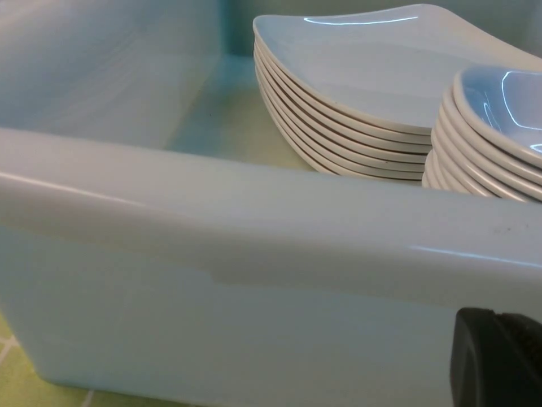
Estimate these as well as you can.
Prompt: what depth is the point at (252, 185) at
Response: 11.8 centimeters.

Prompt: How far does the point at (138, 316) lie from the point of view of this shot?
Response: 17.3 centimeters.

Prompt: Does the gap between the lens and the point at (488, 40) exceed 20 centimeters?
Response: Yes.

